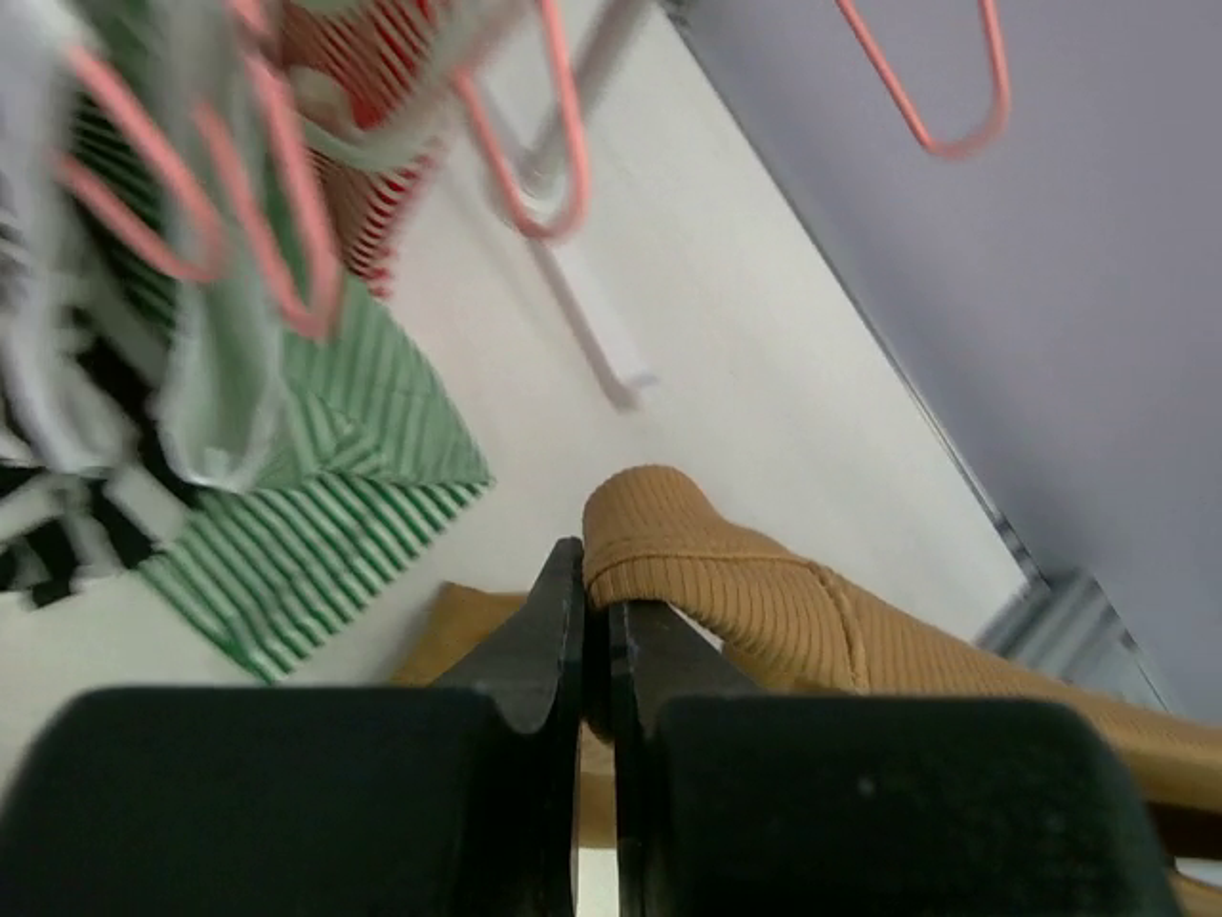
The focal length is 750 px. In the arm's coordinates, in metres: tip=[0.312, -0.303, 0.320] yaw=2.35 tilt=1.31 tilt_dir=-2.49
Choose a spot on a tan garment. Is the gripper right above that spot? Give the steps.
Tan garment: pixel (766, 621)
Going straight down, the gripper lands at: (604, 562)
Offset right in the image ≈ 0.015 m
Offset up in the image ≈ -0.016 m
Image right, in the arm's axes = (cos(yaw), sin(yaw)) = (cos(2.35), sin(2.35)) = (-0.703, 0.711)
Image up, in the arm's axes = (-sin(yaw), cos(yaw)) = (-0.711, -0.703)
Move = offset right × image right + offset up × image up = 0.015 × (-0.703, 0.711) + (-0.016) × (-0.711, -0.703) = (0.001, 0.022) m
Goal = tip + move = (0.312, -0.303) + (0.001, 0.022) = (0.313, -0.281) m
Distance to move = √(0.001² + 0.022²) = 0.022 m
Lined up (within 0.02 m)? 0.022 ≥ 0.02, so no
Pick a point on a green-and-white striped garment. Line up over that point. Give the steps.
Green-and-white striped garment: pixel (375, 467)
Going straight down, the gripper lands at: (604, 562)
Offset right in the image ≈ -0.020 m
Offset up in the image ≈ 0.106 m
Image right, in the arm's axes = (cos(yaw), sin(yaw)) = (cos(2.35), sin(2.35)) = (-0.703, 0.711)
Image up, in the arm's axes = (-sin(yaw), cos(yaw)) = (-0.711, -0.703)
Move = offset right × image right + offset up × image up = -0.020 × (-0.703, 0.711) + 0.106 × (-0.711, -0.703) = (-0.061, -0.089) m
Goal = tip + move = (0.312, -0.303) + (-0.061, -0.089) = (0.251, -0.392) m
Distance to move = √((-0.061)² + (-0.089)²) = 0.108 m
Lined up to begin with (within 0.02 m)? 0.108 ≥ 0.02, so no
